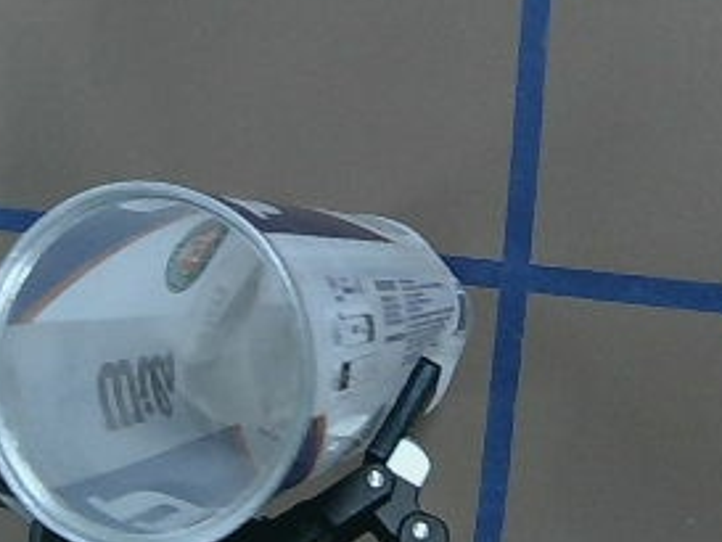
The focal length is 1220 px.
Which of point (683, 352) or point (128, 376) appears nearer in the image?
point (128, 376)

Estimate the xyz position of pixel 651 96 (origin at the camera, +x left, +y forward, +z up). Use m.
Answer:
(-0.100, 0.430, 0.060)

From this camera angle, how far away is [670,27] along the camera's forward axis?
428 millimetres

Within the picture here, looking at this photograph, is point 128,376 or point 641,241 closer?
point 128,376

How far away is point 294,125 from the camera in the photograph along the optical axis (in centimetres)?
46.5

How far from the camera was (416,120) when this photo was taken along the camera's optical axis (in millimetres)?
452

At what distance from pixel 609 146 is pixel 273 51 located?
13.1cm

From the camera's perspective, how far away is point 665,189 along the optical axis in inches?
16.86

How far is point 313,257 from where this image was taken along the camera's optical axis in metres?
0.269

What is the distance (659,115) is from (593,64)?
2.9 centimetres

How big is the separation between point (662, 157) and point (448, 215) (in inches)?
3.02

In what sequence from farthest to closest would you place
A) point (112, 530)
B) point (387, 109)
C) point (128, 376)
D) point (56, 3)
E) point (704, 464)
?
point (56, 3) > point (387, 109) > point (704, 464) > point (128, 376) > point (112, 530)

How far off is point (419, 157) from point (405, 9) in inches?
2.18

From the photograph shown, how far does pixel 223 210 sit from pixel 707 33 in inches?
9.22

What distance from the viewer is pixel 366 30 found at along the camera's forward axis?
45.8 cm

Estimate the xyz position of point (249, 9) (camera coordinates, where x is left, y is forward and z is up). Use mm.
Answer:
(43, 471, 102)

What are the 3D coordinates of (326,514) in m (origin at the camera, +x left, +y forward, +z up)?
(0.009, 0.312, -0.062)

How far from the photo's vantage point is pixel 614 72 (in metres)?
0.433

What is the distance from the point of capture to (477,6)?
0.446 metres

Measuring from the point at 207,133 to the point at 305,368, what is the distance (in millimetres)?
243

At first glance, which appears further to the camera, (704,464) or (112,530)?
(704,464)

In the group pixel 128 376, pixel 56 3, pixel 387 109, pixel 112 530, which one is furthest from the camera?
pixel 56 3

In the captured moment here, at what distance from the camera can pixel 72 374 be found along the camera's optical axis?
271mm
